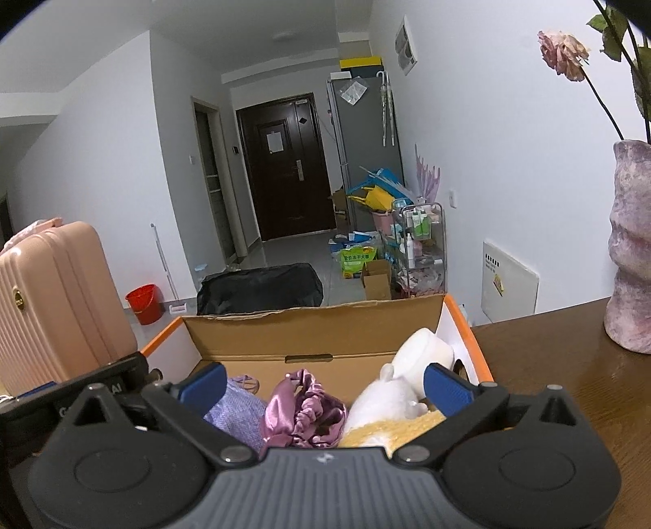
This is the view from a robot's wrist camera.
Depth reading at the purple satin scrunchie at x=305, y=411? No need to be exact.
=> Estimated at 0.2m.
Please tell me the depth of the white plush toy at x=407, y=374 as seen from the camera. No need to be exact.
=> That's 0.2m.
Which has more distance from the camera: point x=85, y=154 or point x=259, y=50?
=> Point x=259, y=50.
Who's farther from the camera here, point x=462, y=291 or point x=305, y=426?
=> Point x=462, y=291, it's more distant.
